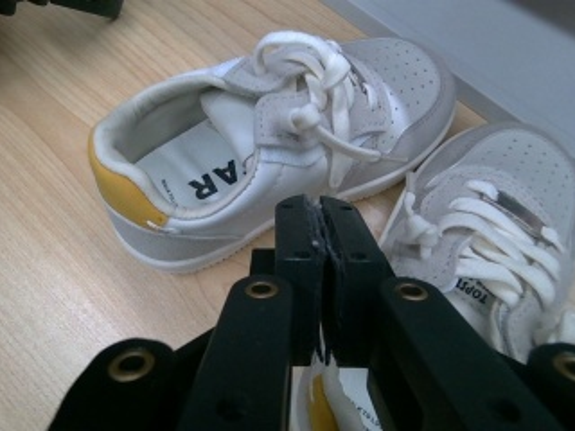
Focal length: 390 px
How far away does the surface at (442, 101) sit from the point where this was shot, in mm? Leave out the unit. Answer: 166
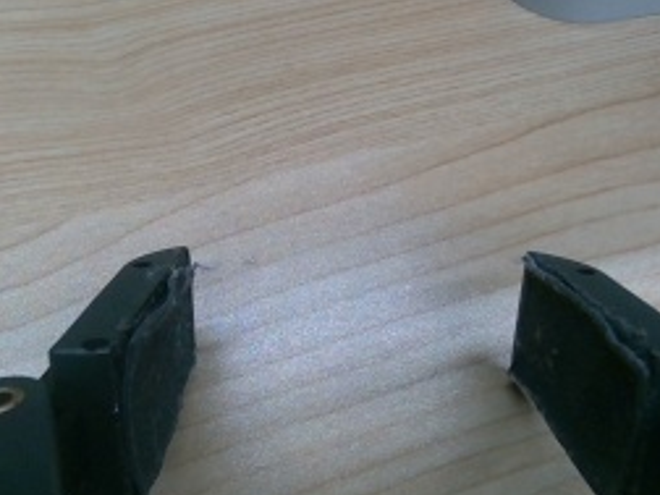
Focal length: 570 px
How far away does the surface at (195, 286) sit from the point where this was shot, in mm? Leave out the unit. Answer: 115
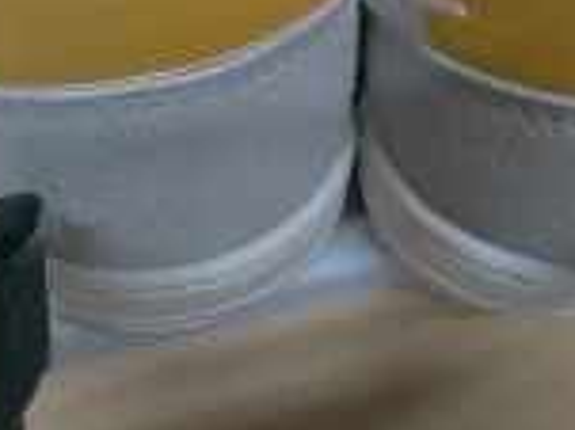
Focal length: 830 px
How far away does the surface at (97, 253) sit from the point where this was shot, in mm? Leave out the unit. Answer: 101
